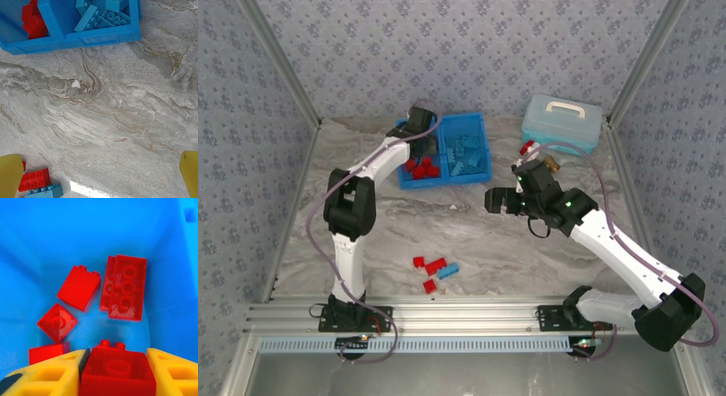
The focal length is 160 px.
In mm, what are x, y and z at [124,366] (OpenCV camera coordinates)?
(12, 33, 75)

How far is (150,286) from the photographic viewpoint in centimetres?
16.3

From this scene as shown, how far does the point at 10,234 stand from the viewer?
0.453 ft

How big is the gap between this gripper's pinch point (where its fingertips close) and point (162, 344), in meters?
0.069

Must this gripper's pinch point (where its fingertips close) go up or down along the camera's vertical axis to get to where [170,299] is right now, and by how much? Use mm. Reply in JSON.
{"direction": "up", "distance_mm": 33}

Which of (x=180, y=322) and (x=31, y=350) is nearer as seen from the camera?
(x=180, y=322)

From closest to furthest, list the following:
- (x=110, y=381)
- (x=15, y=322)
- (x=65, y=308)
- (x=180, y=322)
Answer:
(x=110, y=381), (x=180, y=322), (x=15, y=322), (x=65, y=308)

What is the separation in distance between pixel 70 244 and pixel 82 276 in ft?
0.111

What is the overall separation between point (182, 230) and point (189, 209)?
0.049 ft

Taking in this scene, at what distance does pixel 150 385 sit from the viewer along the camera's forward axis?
0.063 meters

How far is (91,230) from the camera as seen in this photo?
14.4 cm

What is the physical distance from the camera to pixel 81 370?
0.240 ft

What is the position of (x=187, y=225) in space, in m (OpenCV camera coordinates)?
(0.054, -0.043, 0.093)

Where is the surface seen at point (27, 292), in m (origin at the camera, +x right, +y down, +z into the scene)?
(-0.072, -0.005, 0.172)

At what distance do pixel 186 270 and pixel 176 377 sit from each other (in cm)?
6.0

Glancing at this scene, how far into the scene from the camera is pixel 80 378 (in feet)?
0.236

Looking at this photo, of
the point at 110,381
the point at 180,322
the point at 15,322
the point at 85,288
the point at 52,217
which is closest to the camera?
the point at 110,381

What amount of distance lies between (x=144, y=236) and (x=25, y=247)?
115 mm

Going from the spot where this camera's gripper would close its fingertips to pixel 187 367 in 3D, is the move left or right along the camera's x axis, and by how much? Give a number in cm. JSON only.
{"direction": "right", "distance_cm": 2.8}

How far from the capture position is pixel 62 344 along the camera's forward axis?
0.158 meters

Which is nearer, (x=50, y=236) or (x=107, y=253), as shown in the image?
(x=50, y=236)

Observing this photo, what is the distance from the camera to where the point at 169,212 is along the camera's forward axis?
0.357ft

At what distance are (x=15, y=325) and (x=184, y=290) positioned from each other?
139mm

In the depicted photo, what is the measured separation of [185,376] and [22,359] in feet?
0.460

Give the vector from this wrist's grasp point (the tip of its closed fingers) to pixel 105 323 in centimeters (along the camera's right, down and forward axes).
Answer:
(-0.2, -0.5, 9.7)

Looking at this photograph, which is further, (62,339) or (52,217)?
(62,339)

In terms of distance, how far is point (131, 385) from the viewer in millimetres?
64
